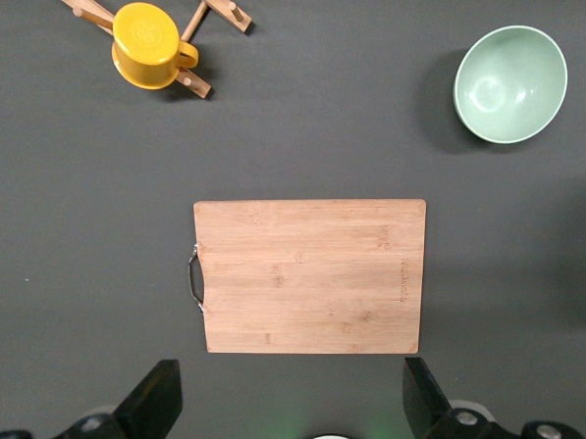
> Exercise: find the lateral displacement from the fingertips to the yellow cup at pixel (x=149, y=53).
173 millimetres left.
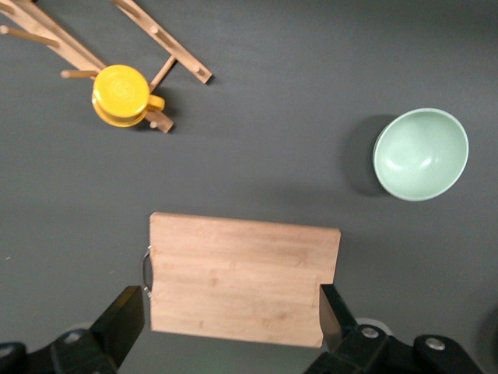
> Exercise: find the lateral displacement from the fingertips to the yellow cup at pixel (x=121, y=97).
157 millimetres left.
